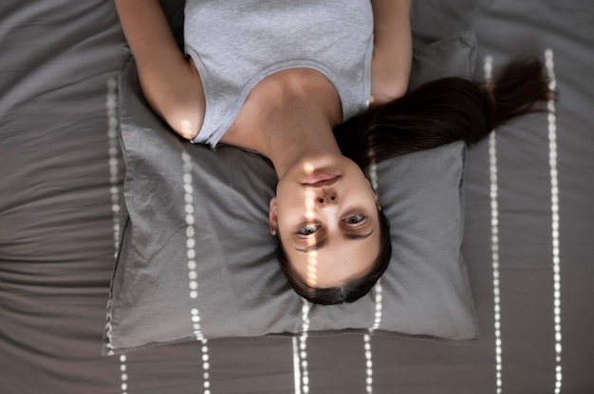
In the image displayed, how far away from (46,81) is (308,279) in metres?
0.78

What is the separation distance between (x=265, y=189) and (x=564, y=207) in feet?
2.36

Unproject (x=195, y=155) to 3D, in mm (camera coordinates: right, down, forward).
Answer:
(-221, -90, 1296)

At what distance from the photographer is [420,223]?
50.9 inches

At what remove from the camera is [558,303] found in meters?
1.40

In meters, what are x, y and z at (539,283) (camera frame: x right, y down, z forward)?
(0.57, 0.21, 1.40)

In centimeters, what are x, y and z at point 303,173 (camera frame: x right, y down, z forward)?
(1, -4, 110)

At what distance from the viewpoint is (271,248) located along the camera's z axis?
4.25 ft

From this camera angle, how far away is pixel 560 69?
1452mm

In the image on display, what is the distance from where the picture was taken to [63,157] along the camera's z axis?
1.36 meters

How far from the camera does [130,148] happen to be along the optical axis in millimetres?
1289

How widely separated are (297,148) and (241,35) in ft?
0.98

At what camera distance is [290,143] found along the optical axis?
47.3 inches

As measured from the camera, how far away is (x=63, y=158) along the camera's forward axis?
1362mm

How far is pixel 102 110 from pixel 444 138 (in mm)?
790

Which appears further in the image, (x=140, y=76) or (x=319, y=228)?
(x=140, y=76)

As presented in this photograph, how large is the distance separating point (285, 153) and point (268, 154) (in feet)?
0.30

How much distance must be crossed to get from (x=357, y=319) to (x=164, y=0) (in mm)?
877

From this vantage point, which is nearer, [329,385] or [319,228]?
[319,228]

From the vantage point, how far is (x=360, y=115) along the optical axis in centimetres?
137

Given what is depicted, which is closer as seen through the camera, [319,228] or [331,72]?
[319,228]
